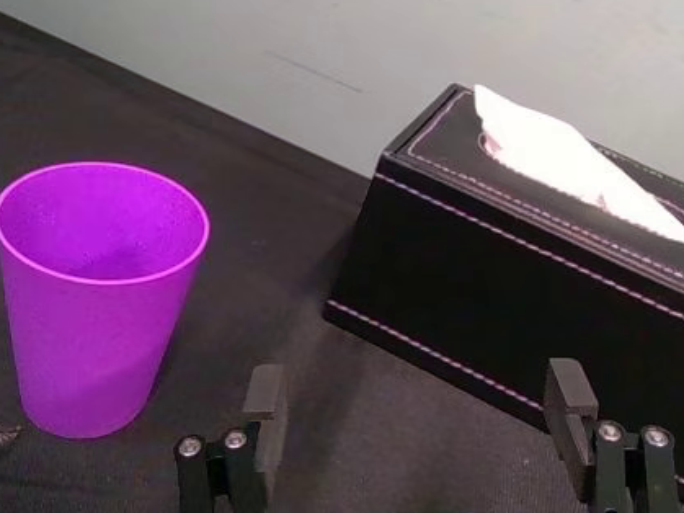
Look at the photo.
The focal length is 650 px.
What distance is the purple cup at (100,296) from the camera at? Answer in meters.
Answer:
0.180m from the camera.
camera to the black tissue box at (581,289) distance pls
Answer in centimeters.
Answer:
I'd estimate 26.0cm.
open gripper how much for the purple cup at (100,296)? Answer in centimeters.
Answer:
Just about 5.5cm.
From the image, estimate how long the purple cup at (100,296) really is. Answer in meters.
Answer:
0.095m, roughly.
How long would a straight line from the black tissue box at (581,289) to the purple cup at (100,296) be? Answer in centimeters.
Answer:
Roughly 18.0cm in a straight line.
